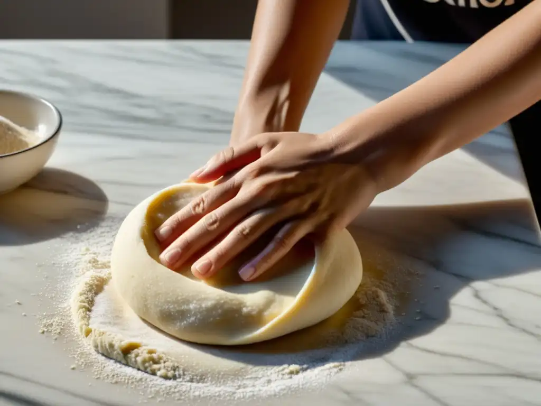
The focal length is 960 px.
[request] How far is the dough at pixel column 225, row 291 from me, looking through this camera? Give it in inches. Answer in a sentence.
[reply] It's about 31.5 inches away.
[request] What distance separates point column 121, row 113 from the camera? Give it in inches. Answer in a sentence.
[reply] Point column 121, row 113 sits about 43.6 inches away.
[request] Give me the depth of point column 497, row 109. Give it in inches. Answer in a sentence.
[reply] It's about 34.9 inches away.
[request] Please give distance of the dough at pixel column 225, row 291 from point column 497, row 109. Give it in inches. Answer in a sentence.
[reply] They're about 12.1 inches apart.
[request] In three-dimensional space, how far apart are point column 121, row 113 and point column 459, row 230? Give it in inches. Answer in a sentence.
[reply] The distance is about 16.4 inches.
